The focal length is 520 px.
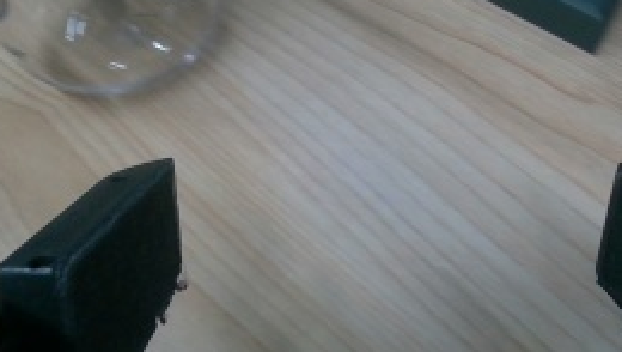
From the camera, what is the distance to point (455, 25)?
0.175 m

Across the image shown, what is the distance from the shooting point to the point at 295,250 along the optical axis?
136 millimetres

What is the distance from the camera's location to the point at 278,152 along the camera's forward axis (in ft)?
0.503

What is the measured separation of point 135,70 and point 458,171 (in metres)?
0.102

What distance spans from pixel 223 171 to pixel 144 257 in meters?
0.074

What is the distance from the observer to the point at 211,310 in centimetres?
13.0

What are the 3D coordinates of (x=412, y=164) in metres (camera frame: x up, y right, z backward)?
(0.003, 0.029, -0.147)

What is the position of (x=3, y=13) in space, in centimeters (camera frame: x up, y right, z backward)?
(4.3, -8.1, -14.1)

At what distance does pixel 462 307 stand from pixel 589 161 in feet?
0.188

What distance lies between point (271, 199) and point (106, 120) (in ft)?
0.206

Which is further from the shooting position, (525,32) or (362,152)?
(525,32)

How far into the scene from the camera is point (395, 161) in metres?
0.147

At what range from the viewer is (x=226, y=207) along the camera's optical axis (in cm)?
14.5

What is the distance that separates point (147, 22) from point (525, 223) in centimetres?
12.3

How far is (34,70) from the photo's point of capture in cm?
15.8

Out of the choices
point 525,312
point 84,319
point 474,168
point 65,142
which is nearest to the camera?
point 84,319

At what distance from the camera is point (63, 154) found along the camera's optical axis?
0.161 m

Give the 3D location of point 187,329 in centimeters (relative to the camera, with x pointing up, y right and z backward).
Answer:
(-3.7, -2.9, -12.8)

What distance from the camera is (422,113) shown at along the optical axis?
0.511 ft

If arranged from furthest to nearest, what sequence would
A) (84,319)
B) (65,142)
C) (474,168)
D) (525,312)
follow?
1. (65,142)
2. (474,168)
3. (525,312)
4. (84,319)

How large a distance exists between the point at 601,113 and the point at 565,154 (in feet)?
0.066

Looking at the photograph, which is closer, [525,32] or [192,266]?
[192,266]

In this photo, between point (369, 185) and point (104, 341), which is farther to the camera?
point (369, 185)
